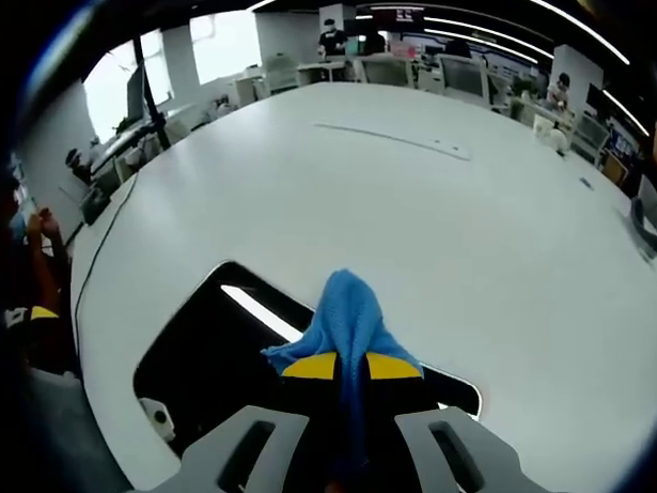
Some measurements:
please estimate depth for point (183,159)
Roughly 0.398 metres.

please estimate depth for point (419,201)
Roughly 0.219 metres.

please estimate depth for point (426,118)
Roughly 0.421 metres.

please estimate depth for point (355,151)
Roughly 0.306 metres.

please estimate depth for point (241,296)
Roughly 0.158 metres.

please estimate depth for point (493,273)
Roughly 0.153 metres.

